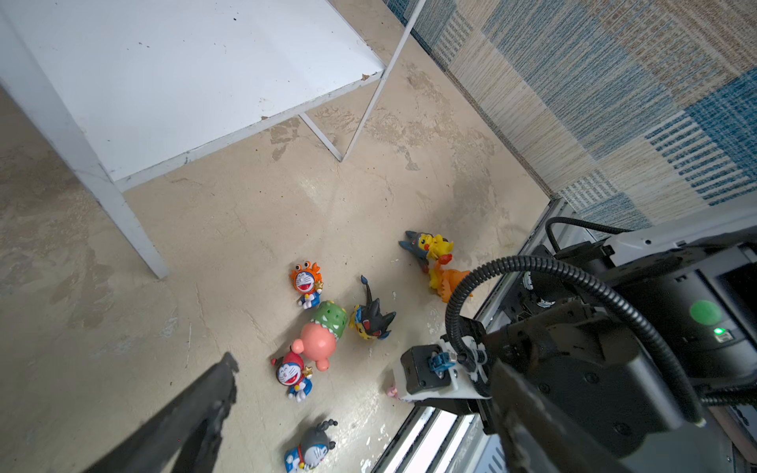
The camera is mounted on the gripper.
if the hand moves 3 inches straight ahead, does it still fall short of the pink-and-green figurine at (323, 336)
Yes
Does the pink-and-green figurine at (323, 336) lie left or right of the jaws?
Left
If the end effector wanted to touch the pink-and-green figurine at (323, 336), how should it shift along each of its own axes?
Left 1.6 inches, down 5.4 inches and forward 5.7 inches
